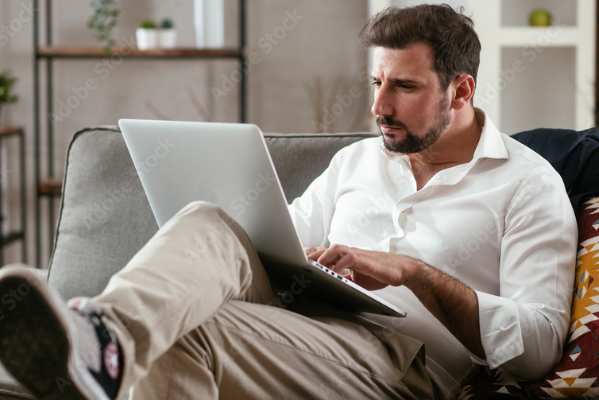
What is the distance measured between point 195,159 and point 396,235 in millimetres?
465

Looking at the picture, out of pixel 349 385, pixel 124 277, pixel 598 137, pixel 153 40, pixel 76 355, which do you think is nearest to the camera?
pixel 76 355

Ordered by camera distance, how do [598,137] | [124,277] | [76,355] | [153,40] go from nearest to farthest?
1. [76,355]
2. [124,277]
3. [598,137]
4. [153,40]

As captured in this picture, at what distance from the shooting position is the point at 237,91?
10.5 ft

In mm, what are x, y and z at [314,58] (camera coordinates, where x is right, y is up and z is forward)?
(63, 601, 3183)

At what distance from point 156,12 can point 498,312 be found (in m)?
2.31

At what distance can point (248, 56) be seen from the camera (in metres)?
3.17

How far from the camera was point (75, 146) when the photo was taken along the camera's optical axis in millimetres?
1876

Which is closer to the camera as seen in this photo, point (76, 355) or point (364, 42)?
point (76, 355)

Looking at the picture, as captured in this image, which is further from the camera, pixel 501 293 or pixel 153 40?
pixel 153 40

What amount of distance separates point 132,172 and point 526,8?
6.07 ft

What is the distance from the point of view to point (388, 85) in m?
1.55

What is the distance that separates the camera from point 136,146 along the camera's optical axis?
1.38 meters

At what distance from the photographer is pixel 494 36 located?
8.97 feet

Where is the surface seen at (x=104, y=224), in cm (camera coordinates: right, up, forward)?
(-46, -6, 177)

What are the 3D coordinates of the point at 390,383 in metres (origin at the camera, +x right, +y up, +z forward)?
(0.16, -0.31, 1.26)

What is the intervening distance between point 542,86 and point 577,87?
20 cm

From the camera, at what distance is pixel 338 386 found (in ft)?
3.95

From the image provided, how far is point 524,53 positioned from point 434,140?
4.94 ft

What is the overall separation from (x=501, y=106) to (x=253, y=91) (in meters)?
1.04

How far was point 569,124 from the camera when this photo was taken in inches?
117

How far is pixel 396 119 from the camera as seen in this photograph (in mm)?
1545

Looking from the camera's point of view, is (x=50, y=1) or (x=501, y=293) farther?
(x=50, y=1)
